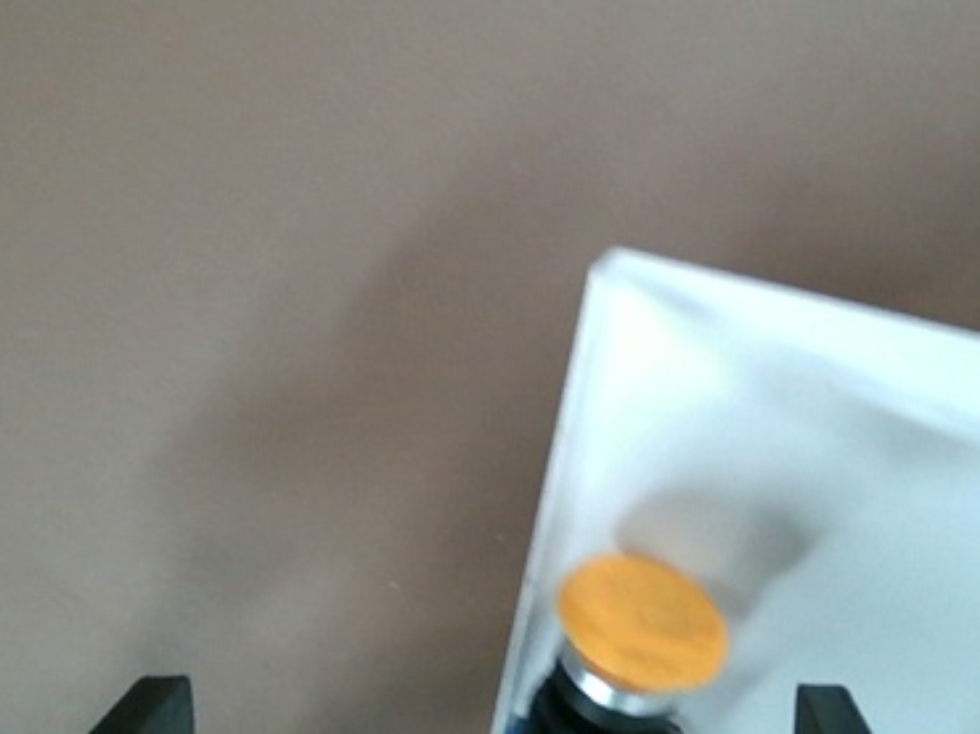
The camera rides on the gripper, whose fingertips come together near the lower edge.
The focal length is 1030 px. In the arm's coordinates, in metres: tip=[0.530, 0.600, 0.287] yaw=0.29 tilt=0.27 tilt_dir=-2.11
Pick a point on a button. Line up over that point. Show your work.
Button: at (607, 722)
Spot straight below the gripper: (588, 495)
Error right in the picture ≈ 0.007 m
Error up in the picture ≈ -0.051 m
Picture right, in the arm's axes = (cos(yaw), sin(yaw)) = (cos(0.29), sin(0.29)) = (0.958, 0.286)
Picture up, in the arm's axes = (-sin(yaw), cos(yaw)) = (-0.286, 0.958)
Move = error right × picture right + error up × picture up = 0.007 × (0.958, 0.286) + (-0.051) × (-0.286, 0.958) = (0.021, -0.047) m
Goal = tip + move = (0.530, 0.600) + (0.021, -0.047) = (0.551, 0.553) m
Distance to move = √(0.021² + (-0.047)²) = 0.051 m
Lined up before the move (within 0.02 m)? 0.051 ≥ 0.02, so no
